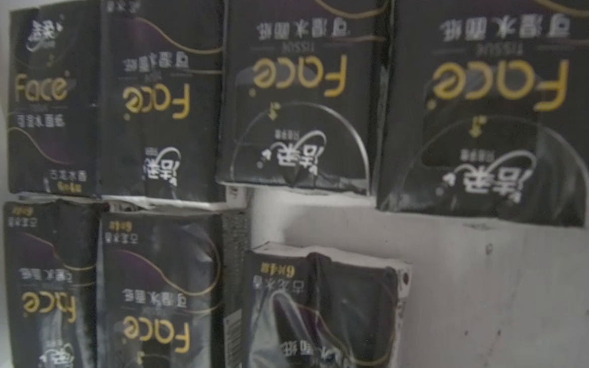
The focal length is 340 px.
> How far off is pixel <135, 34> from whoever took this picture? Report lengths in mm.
I'd say 110 millimetres.
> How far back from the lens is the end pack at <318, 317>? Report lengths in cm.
It's about 8.2 centimetres away.
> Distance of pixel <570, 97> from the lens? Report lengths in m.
Roughly 0.063 metres from the viewpoint.
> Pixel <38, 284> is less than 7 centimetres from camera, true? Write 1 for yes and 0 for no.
0
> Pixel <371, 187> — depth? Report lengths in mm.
It's 81 millimetres away.
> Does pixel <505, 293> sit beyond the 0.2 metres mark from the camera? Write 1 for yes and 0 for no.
0
